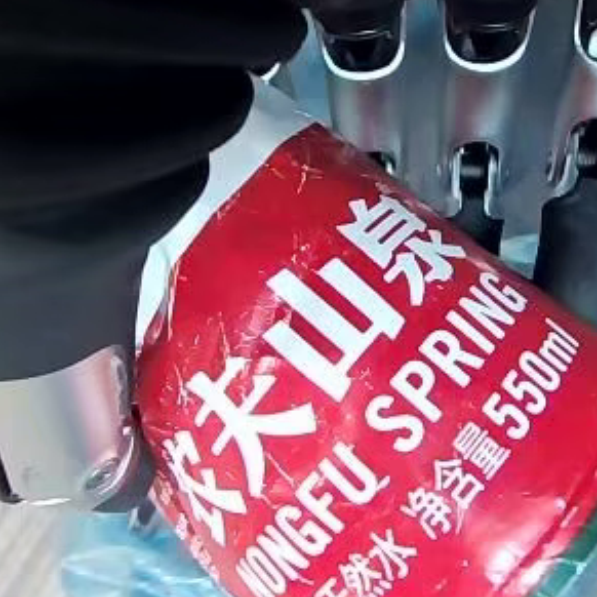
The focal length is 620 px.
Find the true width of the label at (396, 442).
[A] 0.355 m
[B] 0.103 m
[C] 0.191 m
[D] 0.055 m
[D]
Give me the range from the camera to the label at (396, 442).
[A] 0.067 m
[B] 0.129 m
[A]
